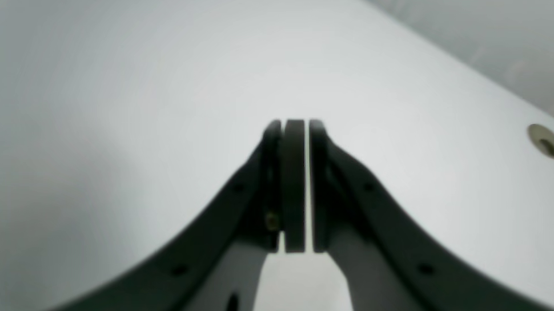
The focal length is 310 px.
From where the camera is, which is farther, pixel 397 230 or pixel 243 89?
pixel 243 89

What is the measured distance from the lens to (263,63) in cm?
39.5

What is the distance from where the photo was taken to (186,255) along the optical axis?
6.4 centimetres

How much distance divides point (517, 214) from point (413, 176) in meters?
0.14

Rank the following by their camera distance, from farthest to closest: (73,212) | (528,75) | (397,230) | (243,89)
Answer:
(528,75) > (243,89) > (73,212) > (397,230)

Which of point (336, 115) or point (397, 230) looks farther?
point (336, 115)

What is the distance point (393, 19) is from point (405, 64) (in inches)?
4.55

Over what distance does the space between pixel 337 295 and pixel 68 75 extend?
0.33 meters

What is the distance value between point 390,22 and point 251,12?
24.2 centimetres

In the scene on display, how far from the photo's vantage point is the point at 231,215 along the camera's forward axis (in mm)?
75

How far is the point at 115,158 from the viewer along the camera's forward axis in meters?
0.29

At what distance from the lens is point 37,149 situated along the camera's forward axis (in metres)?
0.28

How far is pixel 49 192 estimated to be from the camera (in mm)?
264

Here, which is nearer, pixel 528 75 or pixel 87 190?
pixel 87 190

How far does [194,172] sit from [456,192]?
29.8cm

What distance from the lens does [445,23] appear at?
0.54 m

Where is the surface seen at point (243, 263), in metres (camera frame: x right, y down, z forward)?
(-0.008, 0.027, 0.078)

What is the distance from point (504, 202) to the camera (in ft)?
1.20

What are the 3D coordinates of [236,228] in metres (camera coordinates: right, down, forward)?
(-0.009, 0.017, 0.072)

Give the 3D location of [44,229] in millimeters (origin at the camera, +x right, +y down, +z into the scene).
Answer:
(-174, 56, 249)

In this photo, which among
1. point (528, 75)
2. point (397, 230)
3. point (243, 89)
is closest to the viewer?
point (397, 230)

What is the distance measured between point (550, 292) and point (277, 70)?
40.1cm

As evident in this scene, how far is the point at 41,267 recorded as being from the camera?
0.774ft
